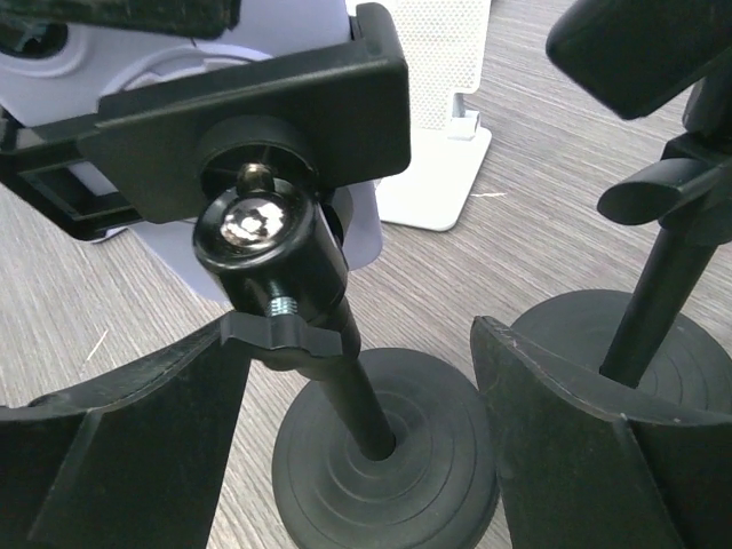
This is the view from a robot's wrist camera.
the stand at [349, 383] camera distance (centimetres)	15.2
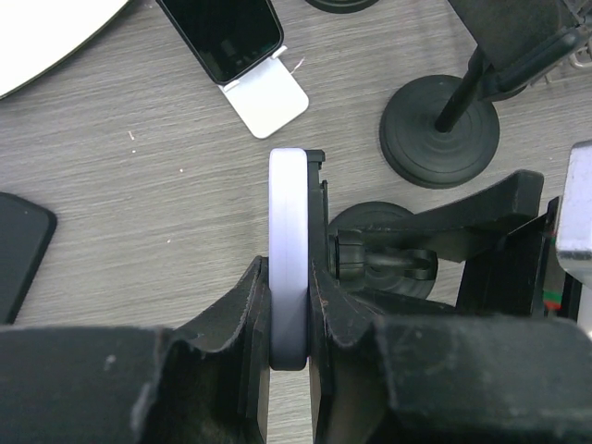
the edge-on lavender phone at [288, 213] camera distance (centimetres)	11.8
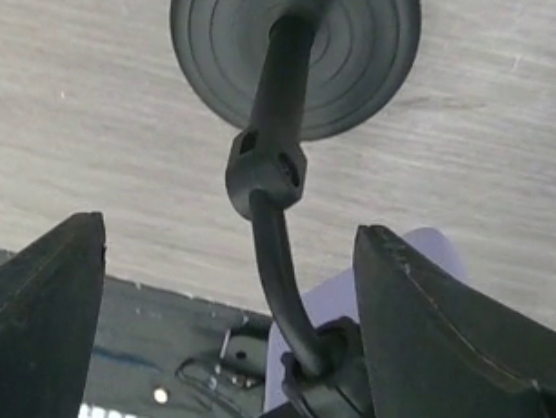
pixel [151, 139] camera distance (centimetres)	36.0
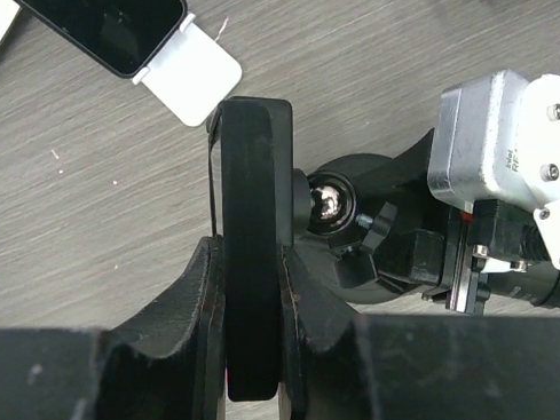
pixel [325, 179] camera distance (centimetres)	25.7
